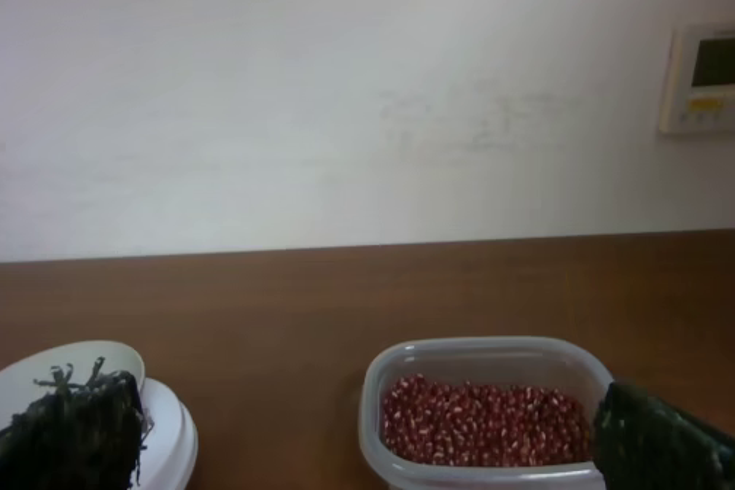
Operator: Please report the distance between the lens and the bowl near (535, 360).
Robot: approx. 33.8 centimetres
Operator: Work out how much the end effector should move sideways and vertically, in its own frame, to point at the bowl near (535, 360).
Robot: right by 11.4 centimetres and down by 15.7 centimetres
